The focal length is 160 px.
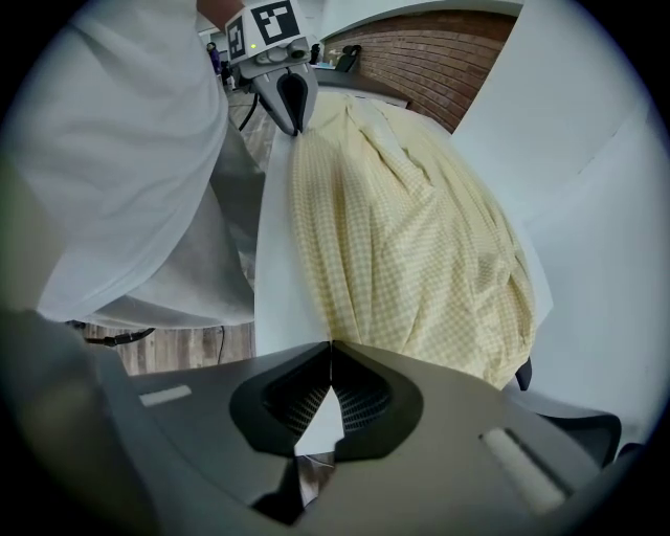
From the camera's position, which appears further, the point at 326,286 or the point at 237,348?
the point at 237,348

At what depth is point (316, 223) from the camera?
0.145 meters

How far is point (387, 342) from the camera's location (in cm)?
11.0

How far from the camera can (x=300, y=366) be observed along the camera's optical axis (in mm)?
68

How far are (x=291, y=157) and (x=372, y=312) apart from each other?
0.212 meters

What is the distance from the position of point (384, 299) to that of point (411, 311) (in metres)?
0.026

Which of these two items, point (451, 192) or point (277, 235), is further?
point (451, 192)

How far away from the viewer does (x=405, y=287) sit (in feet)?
0.421

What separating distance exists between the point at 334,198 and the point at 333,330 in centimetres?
13.1

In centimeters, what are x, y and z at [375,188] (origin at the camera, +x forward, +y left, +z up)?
(17.9, -5.4, 9.4)

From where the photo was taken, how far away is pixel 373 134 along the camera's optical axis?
0.251m

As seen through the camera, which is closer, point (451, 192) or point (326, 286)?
point (326, 286)

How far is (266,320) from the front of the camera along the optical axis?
0.378ft

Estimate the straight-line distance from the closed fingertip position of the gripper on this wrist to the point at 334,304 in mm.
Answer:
27

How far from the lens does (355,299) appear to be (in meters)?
0.120

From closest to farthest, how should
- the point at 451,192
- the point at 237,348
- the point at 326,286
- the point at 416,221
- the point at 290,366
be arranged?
the point at 290,366 → the point at 326,286 → the point at 416,221 → the point at 451,192 → the point at 237,348

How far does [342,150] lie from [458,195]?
0.657ft

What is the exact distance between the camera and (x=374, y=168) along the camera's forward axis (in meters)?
0.201

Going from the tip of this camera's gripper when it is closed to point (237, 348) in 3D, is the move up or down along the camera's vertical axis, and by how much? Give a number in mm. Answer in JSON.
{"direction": "down", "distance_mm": 478}

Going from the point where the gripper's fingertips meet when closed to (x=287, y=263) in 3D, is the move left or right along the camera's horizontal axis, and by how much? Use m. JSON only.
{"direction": "left", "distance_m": 0.031}

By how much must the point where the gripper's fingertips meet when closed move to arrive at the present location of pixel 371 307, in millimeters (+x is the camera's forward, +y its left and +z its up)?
(13, -38, 20)

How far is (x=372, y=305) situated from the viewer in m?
0.121

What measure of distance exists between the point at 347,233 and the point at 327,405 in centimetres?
15.8

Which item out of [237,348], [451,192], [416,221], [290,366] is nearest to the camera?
[290,366]

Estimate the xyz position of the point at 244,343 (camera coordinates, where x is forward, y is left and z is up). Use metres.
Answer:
(0.866, 0.552, -0.500)

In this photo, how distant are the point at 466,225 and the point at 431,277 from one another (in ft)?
0.399

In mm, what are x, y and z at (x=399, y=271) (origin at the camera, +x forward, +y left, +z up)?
(133, -60, -6)
